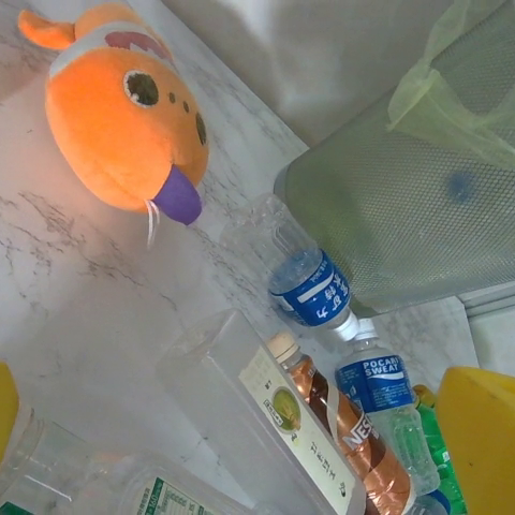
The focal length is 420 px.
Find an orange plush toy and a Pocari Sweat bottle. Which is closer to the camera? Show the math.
Orange plush toy: pixel (127, 122), depth ≈ 23.4 cm
Pocari Sweat bottle: pixel (305, 283), depth ≈ 36.5 cm
Comparison: 23.4 < 36.5
Answer: orange plush toy
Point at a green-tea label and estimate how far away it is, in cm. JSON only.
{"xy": [269, 386], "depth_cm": 26.9}
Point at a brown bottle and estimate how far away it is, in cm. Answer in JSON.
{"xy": [391, 496], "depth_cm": 31.9}
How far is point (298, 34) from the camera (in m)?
0.493
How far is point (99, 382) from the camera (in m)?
0.252
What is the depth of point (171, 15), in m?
0.473
